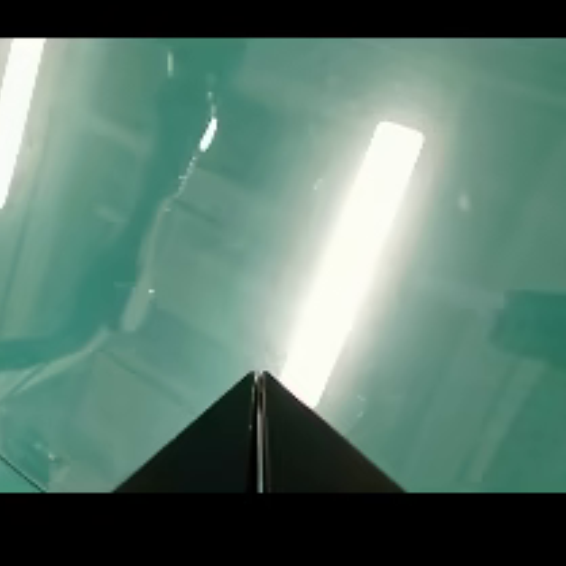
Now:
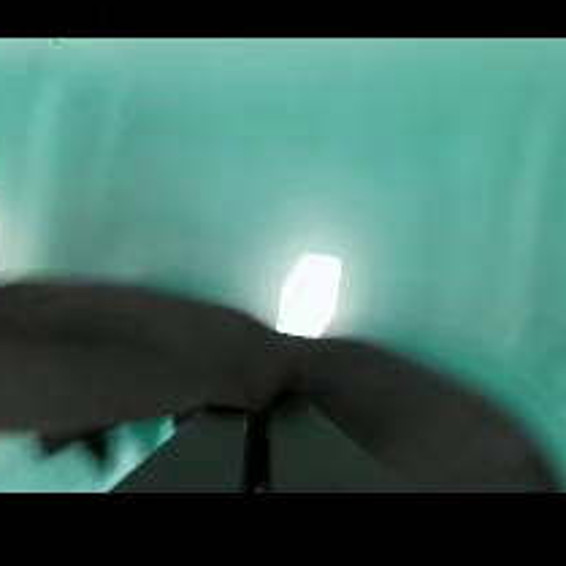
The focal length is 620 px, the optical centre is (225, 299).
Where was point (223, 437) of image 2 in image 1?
on the gripper
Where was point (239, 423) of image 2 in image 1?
on the gripper
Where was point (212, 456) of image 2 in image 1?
on the gripper
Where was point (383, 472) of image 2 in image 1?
on the gripper
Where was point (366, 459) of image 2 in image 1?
on the gripper
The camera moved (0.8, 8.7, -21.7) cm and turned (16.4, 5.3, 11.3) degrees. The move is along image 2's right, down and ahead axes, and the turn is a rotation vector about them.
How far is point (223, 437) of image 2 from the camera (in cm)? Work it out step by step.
Match in image 1: it moves with the camera, so can't triangulate
Estimated depth ≈ 12.6 cm
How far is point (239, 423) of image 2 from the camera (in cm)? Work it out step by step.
Match in image 1: it moves with the camera, so can't triangulate
Estimated depth ≈ 13.3 cm
